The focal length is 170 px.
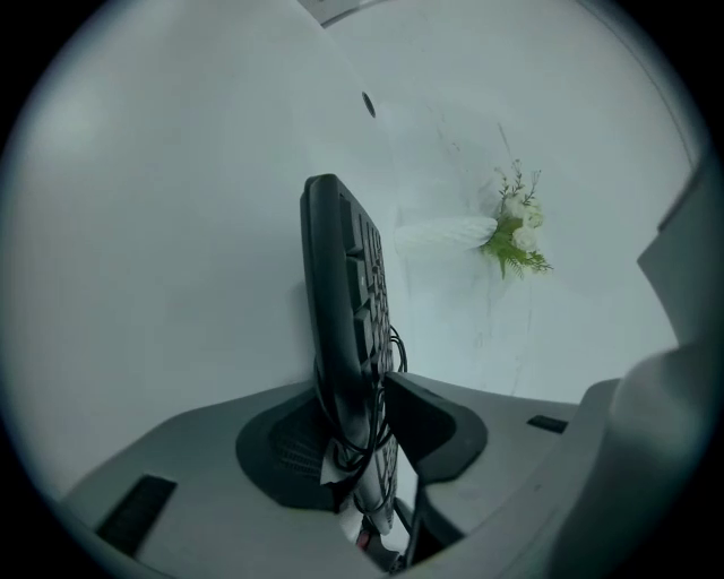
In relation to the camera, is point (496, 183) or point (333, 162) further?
point (496, 183)

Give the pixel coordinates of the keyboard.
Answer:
(345, 295)

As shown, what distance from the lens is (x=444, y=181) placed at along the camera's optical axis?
0.366 meters

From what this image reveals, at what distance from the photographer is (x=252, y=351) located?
0.292 ft

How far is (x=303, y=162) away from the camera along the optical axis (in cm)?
12.9

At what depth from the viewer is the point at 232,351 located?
78 mm

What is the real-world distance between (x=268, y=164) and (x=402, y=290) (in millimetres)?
359

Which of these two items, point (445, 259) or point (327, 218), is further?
point (445, 259)

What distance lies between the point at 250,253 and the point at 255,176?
54 millimetres

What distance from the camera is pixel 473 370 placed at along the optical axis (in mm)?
421

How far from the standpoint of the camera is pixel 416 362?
48.6cm

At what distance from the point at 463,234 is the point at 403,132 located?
356mm

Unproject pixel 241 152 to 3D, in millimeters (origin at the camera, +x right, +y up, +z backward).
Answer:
(-79, 90, -79)

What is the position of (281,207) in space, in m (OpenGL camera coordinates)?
(-0.060, 0.061, -0.111)

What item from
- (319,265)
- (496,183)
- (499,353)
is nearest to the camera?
(319,265)

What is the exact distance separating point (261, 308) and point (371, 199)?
0.250 m

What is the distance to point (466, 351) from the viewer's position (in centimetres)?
42.1

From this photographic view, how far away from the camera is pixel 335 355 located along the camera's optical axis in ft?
0.225
